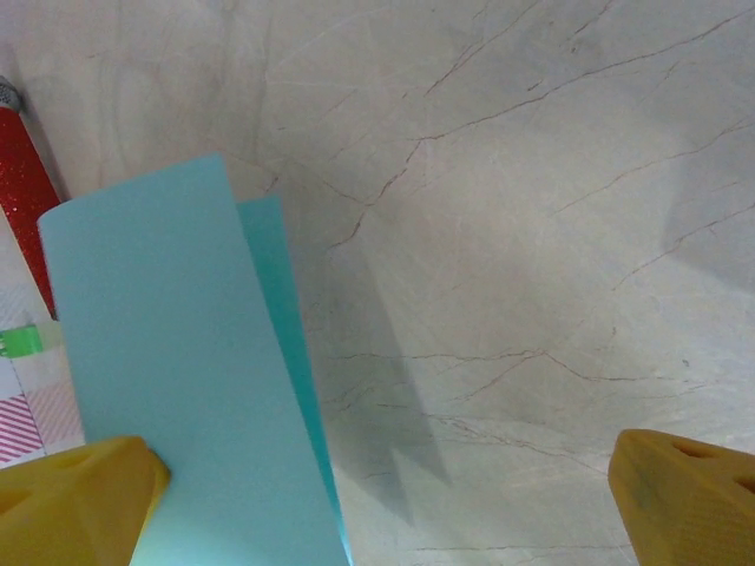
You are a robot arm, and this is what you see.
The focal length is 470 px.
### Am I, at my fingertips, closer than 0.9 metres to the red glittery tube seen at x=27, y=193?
Yep.

